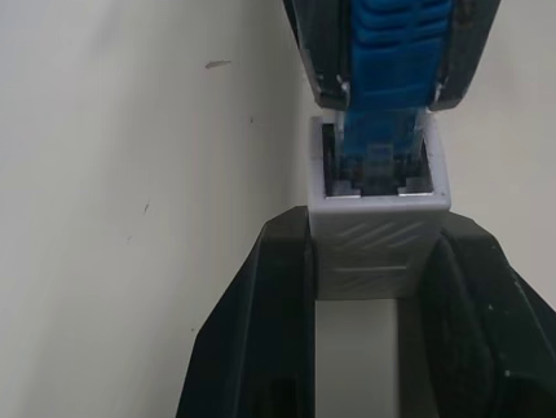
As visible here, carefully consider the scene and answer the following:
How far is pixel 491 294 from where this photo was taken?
0.07 m

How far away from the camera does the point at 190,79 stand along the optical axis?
5.27 inches

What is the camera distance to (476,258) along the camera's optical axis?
0.238 ft

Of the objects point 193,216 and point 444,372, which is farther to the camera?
point 193,216

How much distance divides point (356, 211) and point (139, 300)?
5.1 centimetres

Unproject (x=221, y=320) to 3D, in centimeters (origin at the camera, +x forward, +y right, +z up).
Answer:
(6.8, -0.7, -1.4)

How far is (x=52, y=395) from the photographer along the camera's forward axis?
9.6 centimetres

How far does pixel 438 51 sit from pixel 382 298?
49 millimetres

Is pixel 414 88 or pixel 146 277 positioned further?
pixel 146 277

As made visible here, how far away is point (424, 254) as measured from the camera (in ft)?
0.26

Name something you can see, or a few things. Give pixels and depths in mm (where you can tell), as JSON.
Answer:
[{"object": "white coupler", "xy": [376, 201], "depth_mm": 72}, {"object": "blue cable", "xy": [396, 4]}]

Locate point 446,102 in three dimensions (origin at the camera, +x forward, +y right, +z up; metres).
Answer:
(0.065, 0.022, 0.014)

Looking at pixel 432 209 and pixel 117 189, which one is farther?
pixel 117 189

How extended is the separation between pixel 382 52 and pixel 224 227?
0.193ft

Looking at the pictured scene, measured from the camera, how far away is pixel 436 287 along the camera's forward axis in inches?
3.06

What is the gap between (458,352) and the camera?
68 millimetres

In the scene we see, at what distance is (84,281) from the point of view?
106 millimetres
